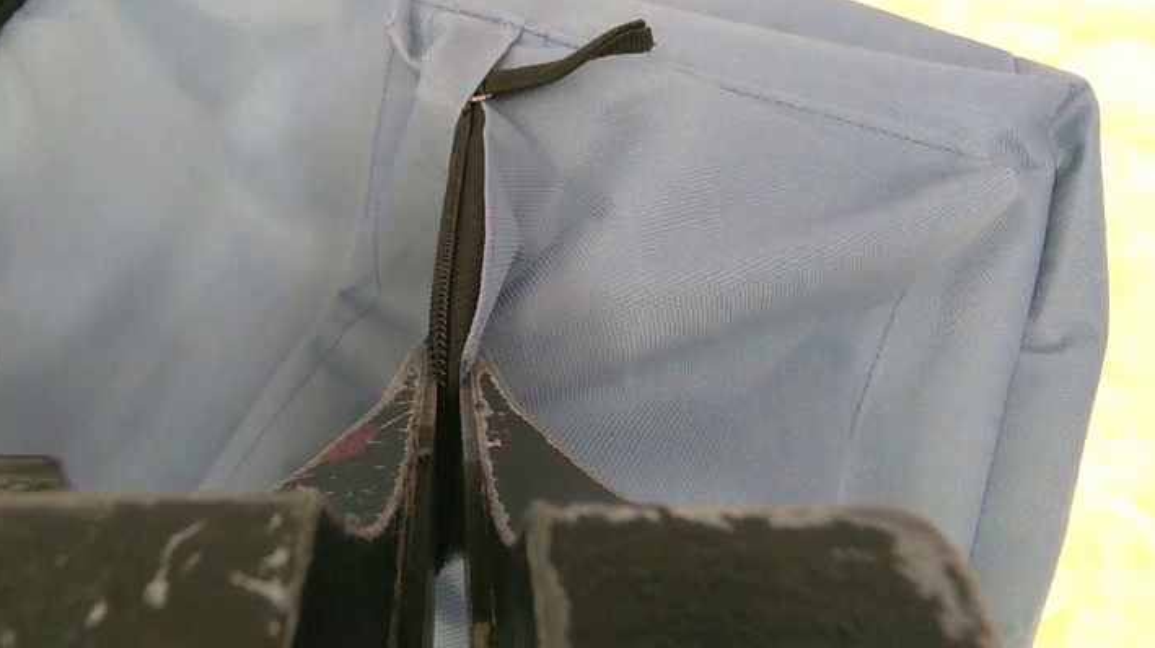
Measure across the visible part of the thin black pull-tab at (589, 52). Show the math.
Actual size ≈ 6.6 cm
Opposite edges: (475, 91), (652, 32)
Size in pixels = √((652 − 475)² + (91 − 32)²) = 187 px
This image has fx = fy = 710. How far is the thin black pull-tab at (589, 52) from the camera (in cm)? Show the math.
Depth = focal length × actual size ÷ size in pixels = 710 × 6.6 ÷ 187 = 25.1 cm
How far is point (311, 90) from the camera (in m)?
0.259
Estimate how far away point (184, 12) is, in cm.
27.3
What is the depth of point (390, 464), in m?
0.084
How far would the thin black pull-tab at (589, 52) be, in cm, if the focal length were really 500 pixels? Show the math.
Depth = focal length × actual size ÷ size in pixels = 500 × 6.6 ÷ 187 = 17.6 cm
